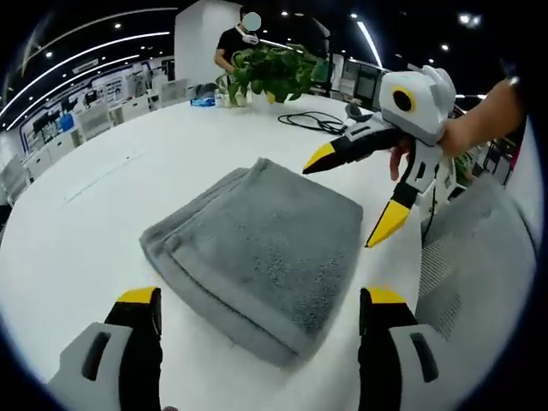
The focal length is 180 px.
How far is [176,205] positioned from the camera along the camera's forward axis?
226 millimetres

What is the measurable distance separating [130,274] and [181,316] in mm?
77

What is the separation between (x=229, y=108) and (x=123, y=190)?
2.018 ft

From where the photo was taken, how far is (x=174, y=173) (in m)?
0.287

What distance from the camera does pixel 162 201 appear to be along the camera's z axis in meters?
0.231

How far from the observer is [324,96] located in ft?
5.385

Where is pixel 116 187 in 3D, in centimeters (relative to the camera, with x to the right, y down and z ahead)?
(-28.9, -4.0, 24.9)

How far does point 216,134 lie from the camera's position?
17.16 inches

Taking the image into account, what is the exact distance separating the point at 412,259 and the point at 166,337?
295mm

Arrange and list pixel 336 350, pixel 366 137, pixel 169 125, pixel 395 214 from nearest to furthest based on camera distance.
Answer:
pixel 336 350
pixel 395 214
pixel 366 137
pixel 169 125

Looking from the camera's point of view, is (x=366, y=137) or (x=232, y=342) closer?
(x=232, y=342)

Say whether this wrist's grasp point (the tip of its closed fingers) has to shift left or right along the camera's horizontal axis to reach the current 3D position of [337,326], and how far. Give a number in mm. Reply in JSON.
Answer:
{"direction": "right", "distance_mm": 63}

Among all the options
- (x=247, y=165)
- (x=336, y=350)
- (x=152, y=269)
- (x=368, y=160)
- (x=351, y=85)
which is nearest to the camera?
(x=336, y=350)

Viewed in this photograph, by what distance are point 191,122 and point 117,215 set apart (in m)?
0.457

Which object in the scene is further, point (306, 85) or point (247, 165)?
point (306, 85)

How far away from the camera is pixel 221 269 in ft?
0.448

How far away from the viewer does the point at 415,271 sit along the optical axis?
0.170 metres

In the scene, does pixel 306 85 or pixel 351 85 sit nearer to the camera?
pixel 306 85

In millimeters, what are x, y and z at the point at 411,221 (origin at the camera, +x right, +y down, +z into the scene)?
(243, 22, 241)

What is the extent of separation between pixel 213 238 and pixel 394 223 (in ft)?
0.530

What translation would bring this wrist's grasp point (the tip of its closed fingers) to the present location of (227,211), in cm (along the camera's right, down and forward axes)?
(-4.0, -4.7, 5.5)

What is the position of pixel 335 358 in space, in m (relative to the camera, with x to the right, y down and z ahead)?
(0.055, 0.125, 0.106)

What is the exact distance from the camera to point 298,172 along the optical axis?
31.2cm

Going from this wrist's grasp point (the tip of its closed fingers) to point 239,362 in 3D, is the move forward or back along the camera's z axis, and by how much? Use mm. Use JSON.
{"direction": "back", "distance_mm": 22}

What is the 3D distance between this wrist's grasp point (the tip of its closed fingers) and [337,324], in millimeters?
83

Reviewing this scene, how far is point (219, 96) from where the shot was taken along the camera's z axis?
67.1cm

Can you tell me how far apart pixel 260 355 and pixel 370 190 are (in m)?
0.305
